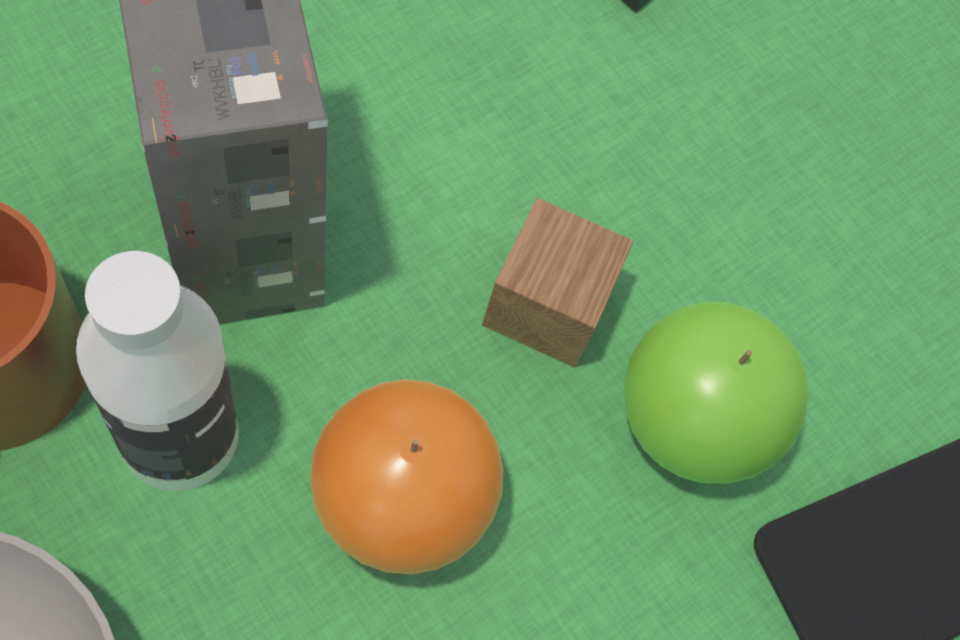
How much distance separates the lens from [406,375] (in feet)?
1.830

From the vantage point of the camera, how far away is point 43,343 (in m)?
0.470

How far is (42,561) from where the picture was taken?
0.462 meters

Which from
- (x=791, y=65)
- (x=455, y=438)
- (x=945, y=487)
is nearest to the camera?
(x=455, y=438)

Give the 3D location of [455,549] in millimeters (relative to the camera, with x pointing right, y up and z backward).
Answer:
(-10, -90, -481)

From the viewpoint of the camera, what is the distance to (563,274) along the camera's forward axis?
1.754 ft

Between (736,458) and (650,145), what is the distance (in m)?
0.190

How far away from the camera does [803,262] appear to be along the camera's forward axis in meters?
0.607

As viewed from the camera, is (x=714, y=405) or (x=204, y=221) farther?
(x=714, y=405)

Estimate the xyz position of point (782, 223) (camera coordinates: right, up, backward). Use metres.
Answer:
(0.152, 0.049, -0.615)

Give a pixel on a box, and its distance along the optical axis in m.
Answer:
[234,148], 0.424 m

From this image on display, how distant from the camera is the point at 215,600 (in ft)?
1.666

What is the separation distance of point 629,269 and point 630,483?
107 mm

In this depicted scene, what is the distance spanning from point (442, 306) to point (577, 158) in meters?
0.109

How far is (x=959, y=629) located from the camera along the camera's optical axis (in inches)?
21.01

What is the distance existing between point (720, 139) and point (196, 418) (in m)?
0.317

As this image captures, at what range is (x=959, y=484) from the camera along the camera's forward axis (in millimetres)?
561

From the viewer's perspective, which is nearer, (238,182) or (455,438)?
(238,182)
